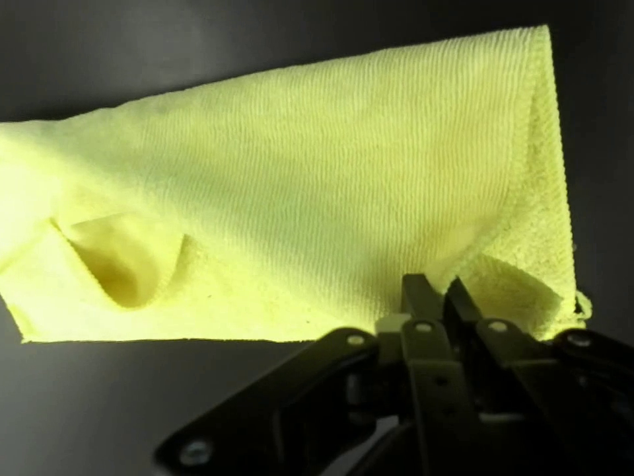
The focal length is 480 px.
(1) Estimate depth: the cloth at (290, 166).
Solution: 20.9 centimeters
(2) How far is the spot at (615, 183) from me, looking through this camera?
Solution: 18.6 centimeters
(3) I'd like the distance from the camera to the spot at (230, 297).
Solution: 27.5 centimeters
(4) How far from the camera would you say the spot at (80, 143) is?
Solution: 24.1 centimeters
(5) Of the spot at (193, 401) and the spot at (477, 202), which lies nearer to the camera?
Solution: The spot at (477, 202)
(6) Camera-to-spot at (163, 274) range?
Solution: 27.7 centimeters
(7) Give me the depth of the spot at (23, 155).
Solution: 25.0 centimeters
